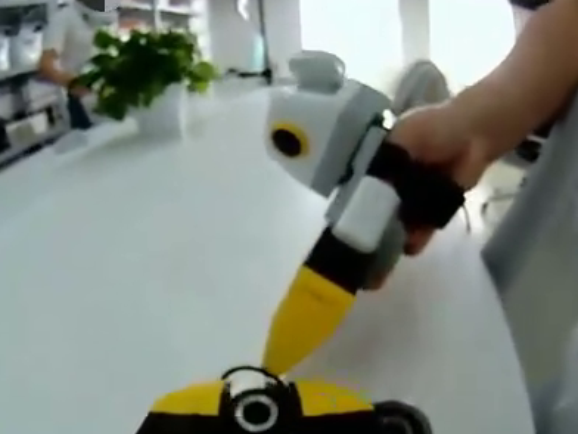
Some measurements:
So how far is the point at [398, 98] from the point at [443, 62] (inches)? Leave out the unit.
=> 176.7
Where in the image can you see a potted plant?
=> [140, 74]
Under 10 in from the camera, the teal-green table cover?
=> no teal-green table cover visible
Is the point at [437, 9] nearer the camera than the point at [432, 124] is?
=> no
